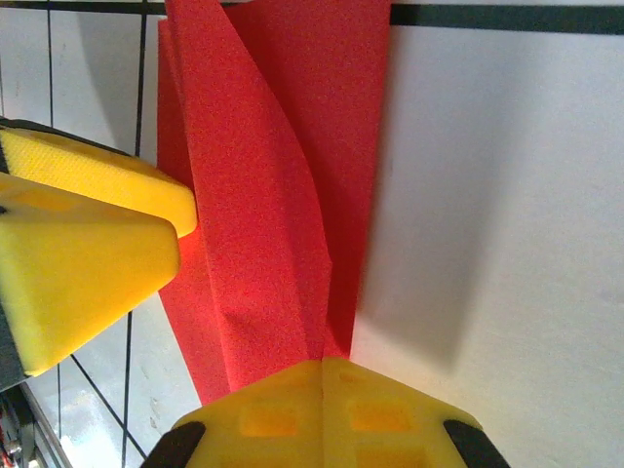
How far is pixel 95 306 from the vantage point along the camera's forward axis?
0.273ft

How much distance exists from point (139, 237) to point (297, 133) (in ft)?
0.148

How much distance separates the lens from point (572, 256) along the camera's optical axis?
0.210 ft

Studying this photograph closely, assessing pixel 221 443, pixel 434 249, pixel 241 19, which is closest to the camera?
pixel 221 443

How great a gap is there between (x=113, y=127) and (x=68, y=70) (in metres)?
0.055

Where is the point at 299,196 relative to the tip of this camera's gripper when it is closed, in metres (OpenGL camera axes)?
(-0.005, 0.045, -0.004)

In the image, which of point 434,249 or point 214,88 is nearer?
point 434,249

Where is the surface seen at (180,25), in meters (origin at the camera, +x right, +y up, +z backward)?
(-0.039, 0.064, -0.115)

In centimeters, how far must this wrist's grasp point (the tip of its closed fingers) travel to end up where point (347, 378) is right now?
1.6

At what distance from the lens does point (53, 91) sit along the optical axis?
0.207 meters

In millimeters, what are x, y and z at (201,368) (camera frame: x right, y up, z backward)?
(-41, -48, -143)

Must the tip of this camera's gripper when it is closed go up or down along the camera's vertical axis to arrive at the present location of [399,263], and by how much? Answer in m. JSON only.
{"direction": "up", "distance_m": 0.029}

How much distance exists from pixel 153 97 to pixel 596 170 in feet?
0.454

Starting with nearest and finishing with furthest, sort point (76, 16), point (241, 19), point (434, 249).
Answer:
point (434, 249) → point (241, 19) → point (76, 16)

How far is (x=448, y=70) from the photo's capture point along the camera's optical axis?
0.073 meters

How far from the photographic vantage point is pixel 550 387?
6.9 cm

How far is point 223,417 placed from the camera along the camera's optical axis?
0.214 ft

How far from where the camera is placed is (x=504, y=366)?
0.074 metres

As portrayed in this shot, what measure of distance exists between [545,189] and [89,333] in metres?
0.095

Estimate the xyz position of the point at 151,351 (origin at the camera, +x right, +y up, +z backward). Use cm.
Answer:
(-7.1, -5.1, -17.1)

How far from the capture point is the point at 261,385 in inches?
3.01

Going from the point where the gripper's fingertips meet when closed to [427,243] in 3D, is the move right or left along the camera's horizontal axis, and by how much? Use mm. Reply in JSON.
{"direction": "right", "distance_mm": 22}

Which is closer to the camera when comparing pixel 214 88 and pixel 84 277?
pixel 84 277

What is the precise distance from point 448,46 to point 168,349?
0.488 feet

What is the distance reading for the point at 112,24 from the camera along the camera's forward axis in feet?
0.508

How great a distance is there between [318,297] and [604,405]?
60 mm
